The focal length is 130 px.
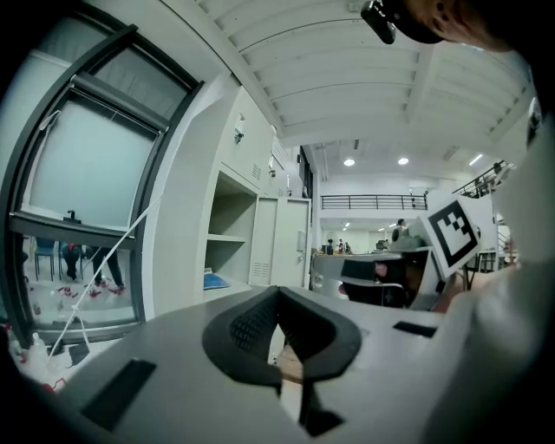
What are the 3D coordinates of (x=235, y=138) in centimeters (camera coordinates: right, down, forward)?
(-16.5, -33.1, 45.2)

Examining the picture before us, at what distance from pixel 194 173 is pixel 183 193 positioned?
8.7 centimetres

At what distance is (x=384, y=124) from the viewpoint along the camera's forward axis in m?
1.21

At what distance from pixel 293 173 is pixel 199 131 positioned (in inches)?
31.62

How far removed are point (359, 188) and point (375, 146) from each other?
6.846 feet

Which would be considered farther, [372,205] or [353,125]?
[372,205]

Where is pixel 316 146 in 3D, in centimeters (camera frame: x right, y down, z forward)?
(148.1, -288.9, 451.9)

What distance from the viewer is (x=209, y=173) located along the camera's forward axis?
1.209 feet

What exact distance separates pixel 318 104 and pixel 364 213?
544.5 centimetres

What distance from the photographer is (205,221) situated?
0.36 m

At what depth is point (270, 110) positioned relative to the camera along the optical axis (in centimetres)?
142.1

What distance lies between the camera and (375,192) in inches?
203.68

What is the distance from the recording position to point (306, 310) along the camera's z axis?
7.1 cm

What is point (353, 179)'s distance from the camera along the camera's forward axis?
565.8cm

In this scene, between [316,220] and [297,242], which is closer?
[297,242]

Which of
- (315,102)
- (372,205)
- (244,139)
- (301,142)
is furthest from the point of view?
(372,205)

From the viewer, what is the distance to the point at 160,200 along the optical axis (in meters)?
0.54

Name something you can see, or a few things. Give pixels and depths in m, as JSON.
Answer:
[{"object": "packet", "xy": [216, 280], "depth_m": 0.514}]
